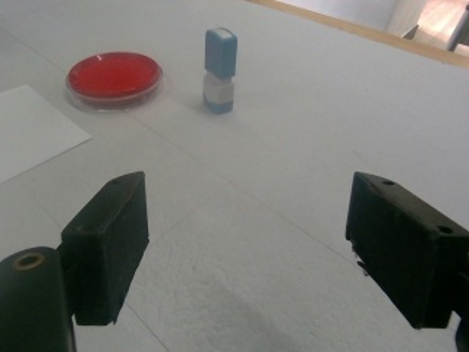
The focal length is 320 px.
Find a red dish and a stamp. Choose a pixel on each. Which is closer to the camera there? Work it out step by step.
Red dish: at (113, 78), depth ≈ 26.9 cm
Stamp: at (220, 69), depth ≈ 23.1 cm
Comparison: 23.1 < 26.9
Answer: stamp
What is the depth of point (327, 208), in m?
0.19
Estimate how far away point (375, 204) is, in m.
0.08
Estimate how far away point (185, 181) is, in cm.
20.3
